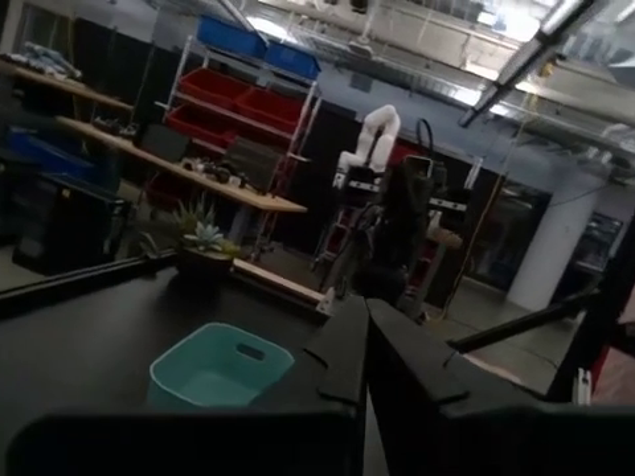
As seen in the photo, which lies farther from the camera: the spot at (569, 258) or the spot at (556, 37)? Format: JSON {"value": "spot at (569, 258)"}
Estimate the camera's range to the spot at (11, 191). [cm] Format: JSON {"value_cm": 253}
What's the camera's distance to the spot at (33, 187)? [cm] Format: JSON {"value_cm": 248}
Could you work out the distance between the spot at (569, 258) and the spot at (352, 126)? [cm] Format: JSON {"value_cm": 249}
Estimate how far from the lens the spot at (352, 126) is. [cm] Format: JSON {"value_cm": 360}
